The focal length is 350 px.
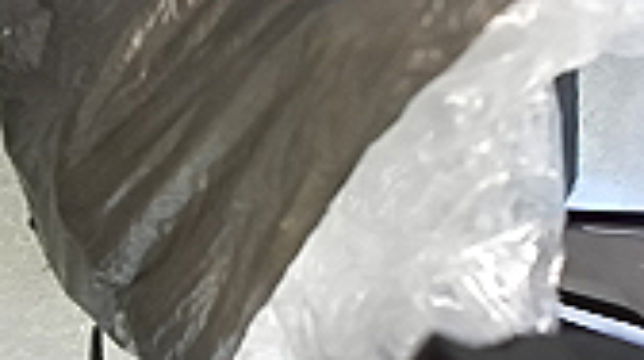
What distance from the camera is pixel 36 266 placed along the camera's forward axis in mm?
615

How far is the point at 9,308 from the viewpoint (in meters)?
0.613

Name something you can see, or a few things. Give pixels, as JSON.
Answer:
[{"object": "trash bag", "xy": [220, 162]}]

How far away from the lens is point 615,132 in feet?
3.371

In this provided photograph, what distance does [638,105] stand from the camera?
1.036 meters

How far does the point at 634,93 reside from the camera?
102.6 centimetres

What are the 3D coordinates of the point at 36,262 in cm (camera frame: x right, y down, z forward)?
(-50.4, 14.6, 61.4)

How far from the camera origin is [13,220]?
23.35 inches

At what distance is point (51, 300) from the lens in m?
0.630

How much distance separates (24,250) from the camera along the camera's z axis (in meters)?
0.606
